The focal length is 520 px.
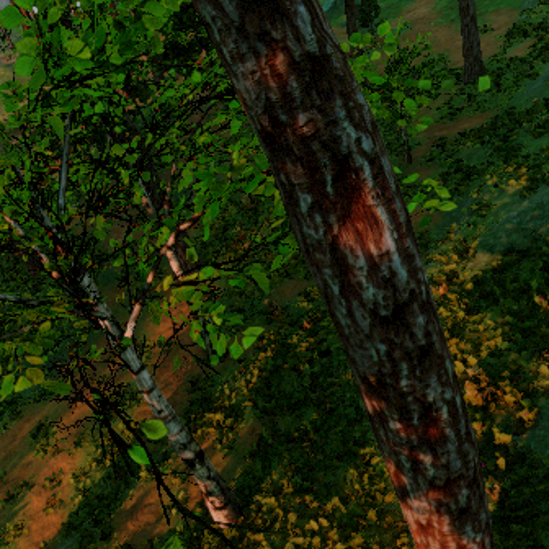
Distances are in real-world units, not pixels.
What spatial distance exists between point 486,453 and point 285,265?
12074 mm

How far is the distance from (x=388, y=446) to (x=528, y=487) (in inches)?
199

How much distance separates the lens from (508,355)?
430 inches

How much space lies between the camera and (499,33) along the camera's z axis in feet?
108

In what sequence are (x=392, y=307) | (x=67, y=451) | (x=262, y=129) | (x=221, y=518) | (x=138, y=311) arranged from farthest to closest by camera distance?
(x=67, y=451) → (x=221, y=518) → (x=138, y=311) → (x=392, y=307) → (x=262, y=129)

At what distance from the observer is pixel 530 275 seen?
1230cm

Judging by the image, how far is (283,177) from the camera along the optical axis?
351cm

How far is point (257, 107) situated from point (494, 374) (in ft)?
30.4

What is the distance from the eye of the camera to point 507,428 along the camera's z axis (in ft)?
31.6

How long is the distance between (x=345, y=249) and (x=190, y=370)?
1466cm

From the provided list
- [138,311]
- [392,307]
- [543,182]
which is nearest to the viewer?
[392,307]

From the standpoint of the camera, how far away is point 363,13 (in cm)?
3874

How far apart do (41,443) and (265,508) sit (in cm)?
1044

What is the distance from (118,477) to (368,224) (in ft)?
45.5

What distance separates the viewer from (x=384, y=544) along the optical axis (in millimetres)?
8924

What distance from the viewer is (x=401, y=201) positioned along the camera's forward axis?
3.63 m

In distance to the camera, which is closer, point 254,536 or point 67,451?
point 254,536

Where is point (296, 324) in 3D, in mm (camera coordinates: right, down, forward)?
(678, 1685, 16714)

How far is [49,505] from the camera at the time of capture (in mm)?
15096

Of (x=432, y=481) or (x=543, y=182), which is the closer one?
(x=432, y=481)

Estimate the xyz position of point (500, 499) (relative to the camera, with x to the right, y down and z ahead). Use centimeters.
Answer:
(371, 373, 842)

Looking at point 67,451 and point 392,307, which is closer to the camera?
point 392,307

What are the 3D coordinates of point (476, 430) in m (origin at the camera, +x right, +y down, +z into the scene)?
(3.90, 3.08, 10.05)
